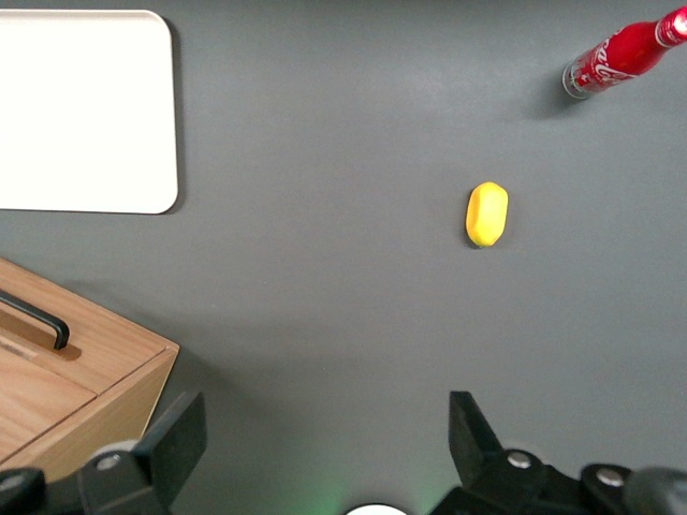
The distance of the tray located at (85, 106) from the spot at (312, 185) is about 33.1cm.
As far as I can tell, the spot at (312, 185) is 56.4cm from the camera.
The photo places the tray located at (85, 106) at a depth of 56.2cm.
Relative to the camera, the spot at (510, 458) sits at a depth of 9.4cm.
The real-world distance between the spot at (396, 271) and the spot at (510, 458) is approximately 48.5cm.
